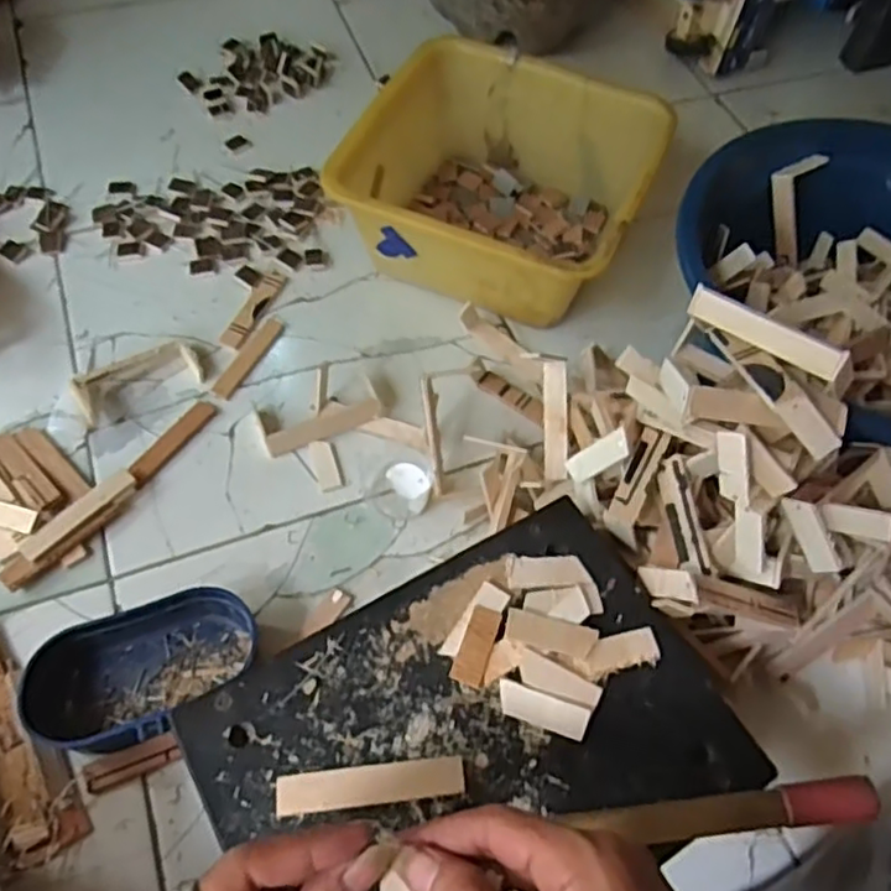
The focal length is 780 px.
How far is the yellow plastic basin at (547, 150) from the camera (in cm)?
77.8
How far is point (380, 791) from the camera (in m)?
0.415
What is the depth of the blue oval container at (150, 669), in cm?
56.0
